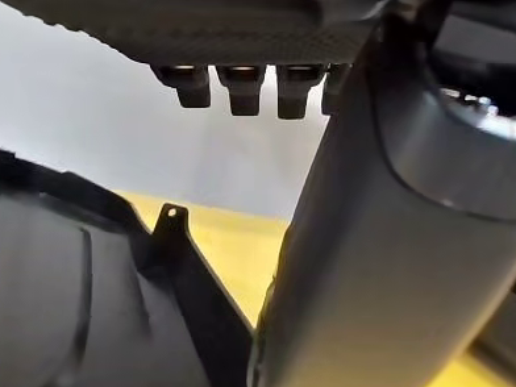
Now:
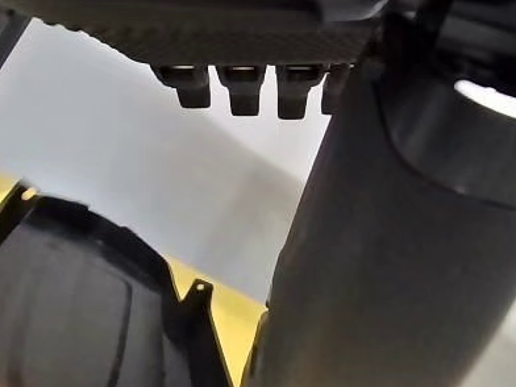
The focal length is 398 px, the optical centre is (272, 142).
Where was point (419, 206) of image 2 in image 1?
on the gripper
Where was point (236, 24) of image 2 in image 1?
on the gripper
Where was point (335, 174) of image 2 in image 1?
on the gripper
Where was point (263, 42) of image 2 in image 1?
on the gripper
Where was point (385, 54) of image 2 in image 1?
on the gripper
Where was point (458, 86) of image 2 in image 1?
moved
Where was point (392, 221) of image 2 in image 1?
on the gripper
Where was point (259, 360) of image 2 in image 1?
on the gripper
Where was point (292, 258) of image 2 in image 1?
on the gripper
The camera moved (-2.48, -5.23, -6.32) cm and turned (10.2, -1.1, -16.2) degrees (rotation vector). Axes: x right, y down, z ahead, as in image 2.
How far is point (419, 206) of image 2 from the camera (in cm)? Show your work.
In image 1: it moves with the camera, so can't triangulate
Depth by eye ≈ 6.0 cm
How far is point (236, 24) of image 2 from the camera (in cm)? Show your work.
In image 1: it moves with the camera, so can't triangulate
Depth by eye ≈ 6.4 cm
